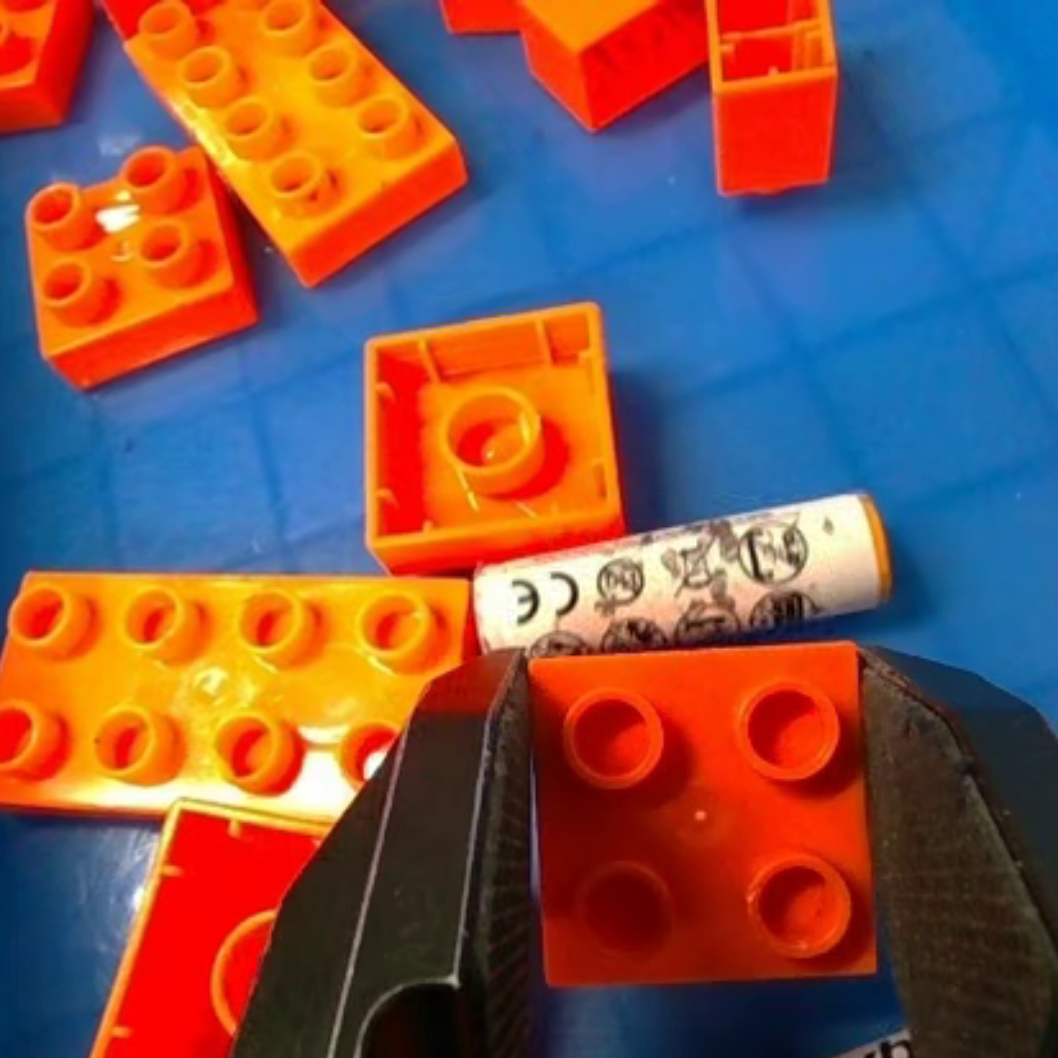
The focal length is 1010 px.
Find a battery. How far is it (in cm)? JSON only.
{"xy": [682, 587], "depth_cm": 12.0}
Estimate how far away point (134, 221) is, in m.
0.158
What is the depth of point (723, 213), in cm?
15.3
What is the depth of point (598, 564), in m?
0.123
